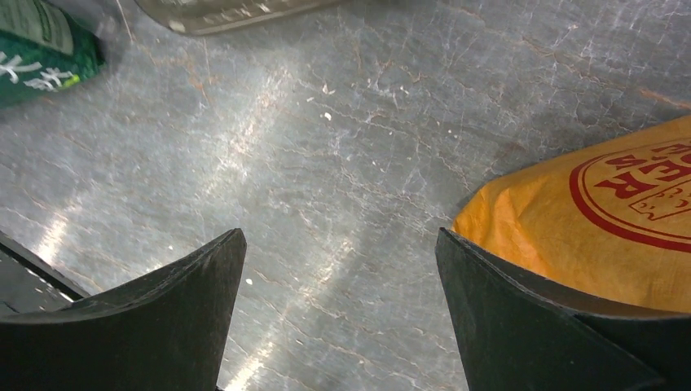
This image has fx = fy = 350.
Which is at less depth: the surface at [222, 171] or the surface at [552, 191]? The surface at [552, 191].
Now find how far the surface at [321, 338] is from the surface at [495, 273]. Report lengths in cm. Around 34.5 cm.
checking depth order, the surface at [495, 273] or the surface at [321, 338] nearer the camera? The surface at [495, 273].
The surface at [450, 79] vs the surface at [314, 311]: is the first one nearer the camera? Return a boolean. True
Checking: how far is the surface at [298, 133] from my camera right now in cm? Around 35.0 cm.
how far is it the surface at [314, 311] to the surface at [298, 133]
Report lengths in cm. Around 19.8 cm.
